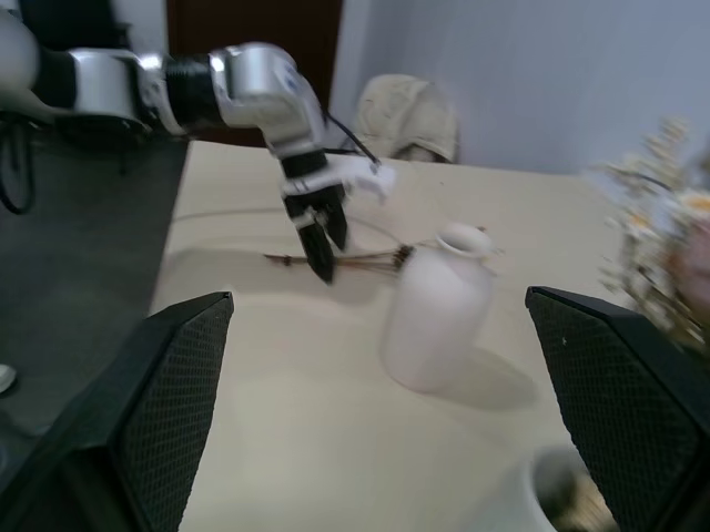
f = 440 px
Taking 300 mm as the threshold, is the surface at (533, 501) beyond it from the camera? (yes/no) no
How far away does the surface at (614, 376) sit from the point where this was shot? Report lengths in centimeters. 7 cm
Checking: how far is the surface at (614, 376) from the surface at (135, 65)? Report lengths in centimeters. 40 cm
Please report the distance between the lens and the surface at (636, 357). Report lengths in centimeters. 7 cm
